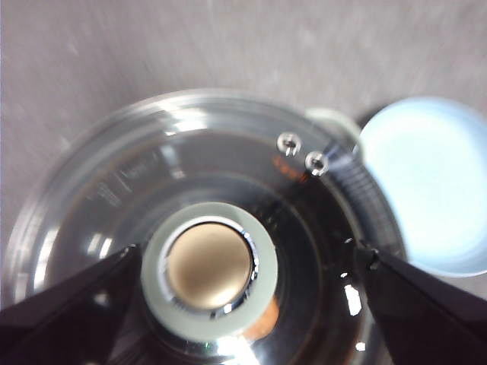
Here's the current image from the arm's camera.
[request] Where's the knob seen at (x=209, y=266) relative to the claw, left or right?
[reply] left
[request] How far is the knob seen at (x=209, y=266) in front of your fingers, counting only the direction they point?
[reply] It's 0.9 inches.
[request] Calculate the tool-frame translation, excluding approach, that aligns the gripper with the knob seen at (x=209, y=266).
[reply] Shift 0.7 inches to the left and 0.9 inches down.
